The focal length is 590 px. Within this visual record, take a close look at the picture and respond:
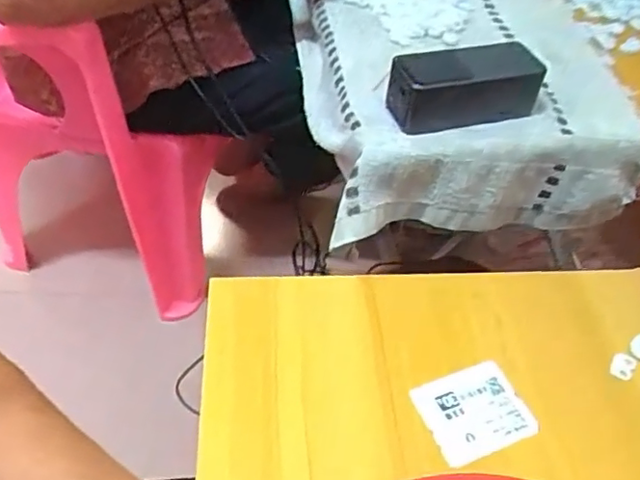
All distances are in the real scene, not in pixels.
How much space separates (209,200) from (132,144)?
396 mm

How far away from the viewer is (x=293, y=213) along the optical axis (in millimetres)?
1157

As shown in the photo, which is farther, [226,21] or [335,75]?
[226,21]

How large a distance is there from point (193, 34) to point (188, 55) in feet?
0.08

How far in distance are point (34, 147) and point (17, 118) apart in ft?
0.16

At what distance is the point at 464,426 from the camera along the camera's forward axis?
1.066 feet

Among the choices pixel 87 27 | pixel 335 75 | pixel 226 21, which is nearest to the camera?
pixel 335 75

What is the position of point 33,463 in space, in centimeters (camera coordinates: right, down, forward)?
(-10.1, 7.8, 20.6)

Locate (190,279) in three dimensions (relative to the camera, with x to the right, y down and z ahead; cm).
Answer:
(-21.4, 6.4, 96.9)

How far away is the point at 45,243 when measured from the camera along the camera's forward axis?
1.29m

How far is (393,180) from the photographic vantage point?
1.623 ft

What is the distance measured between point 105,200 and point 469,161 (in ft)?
3.00

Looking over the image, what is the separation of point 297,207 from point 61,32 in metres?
0.60

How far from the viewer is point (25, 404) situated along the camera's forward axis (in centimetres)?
23.4

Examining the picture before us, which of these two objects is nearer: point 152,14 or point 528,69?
point 528,69

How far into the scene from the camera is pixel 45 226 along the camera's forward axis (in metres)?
1.27

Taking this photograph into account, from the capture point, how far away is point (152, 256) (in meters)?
0.93

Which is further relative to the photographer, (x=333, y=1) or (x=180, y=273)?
(x=180, y=273)

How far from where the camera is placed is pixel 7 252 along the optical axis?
100.0cm

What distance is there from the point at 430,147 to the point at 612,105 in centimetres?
17.0

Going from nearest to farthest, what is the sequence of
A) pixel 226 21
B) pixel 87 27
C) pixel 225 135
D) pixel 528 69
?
pixel 528 69 → pixel 87 27 → pixel 226 21 → pixel 225 135

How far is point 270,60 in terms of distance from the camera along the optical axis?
2.330 ft

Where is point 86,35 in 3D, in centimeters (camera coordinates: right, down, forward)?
(-25.1, -22.0, 63.0)
